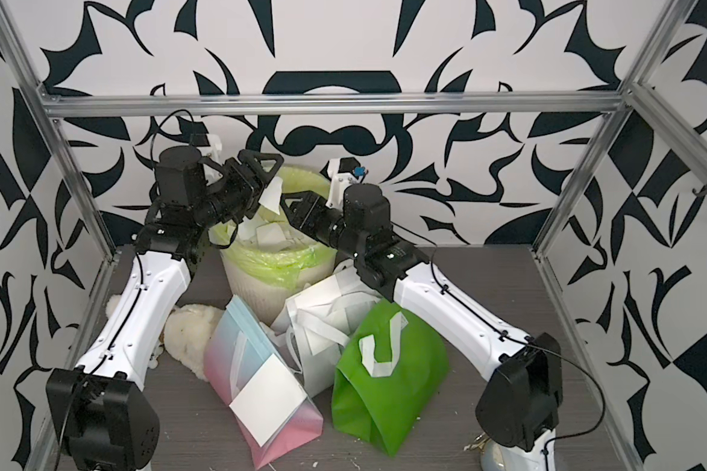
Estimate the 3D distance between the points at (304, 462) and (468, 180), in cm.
78.1
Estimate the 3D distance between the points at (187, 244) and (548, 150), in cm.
91.1
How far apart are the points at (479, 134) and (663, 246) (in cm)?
43.1
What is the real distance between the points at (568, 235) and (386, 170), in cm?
51.0
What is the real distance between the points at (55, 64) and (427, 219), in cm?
92.3
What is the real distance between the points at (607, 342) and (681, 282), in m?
0.225
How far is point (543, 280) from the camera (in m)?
1.213
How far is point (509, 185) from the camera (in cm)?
114.3
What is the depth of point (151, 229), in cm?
61.1
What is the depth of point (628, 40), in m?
0.894
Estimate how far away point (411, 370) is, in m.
0.843
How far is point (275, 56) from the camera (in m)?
0.902
